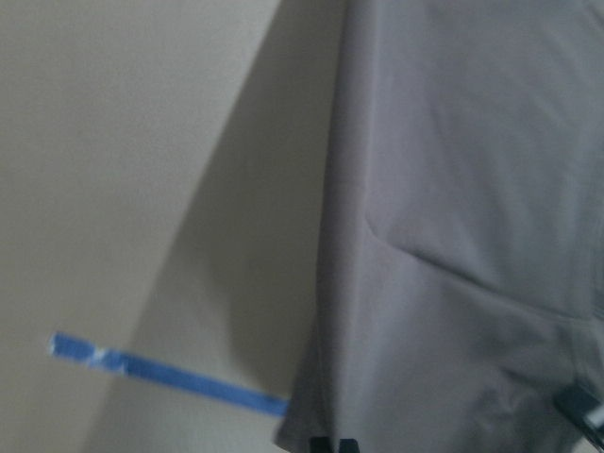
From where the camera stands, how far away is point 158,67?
220 millimetres

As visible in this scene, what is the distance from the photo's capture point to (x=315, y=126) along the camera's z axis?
0.845 ft

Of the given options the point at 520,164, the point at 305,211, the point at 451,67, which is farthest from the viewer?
the point at 520,164

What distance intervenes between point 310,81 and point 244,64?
0.129 ft

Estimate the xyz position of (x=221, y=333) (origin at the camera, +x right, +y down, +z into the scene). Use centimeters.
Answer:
(-4.3, 5.6, 23.5)

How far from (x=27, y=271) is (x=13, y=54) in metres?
0.096

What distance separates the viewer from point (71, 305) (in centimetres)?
20.3

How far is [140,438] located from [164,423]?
13 millimetres

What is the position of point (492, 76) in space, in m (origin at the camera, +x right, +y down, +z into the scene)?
(0.137, -0.110, 0.316)

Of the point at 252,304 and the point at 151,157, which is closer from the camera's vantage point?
the point at 151,157

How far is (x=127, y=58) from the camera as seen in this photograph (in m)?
0.213

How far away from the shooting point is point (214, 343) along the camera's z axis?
9.19 inches

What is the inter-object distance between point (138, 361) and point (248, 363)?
0.058 m

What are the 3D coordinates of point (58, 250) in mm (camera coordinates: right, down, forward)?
(-111, 10, 201)

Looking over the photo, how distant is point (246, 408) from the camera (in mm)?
242

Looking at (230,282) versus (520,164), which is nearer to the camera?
(230,282)

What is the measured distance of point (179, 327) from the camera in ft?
0.740

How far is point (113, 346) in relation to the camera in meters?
0.212

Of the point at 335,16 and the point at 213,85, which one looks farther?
the point at 335,16

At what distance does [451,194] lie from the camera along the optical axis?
0.294m

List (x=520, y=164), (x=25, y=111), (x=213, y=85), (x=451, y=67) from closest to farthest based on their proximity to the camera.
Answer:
(x=25, y=111) < (x=213, y=85) < (x=451, y=67) < (x=520, y=164)

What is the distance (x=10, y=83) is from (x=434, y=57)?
243 mm

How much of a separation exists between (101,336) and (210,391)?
0.207 ft
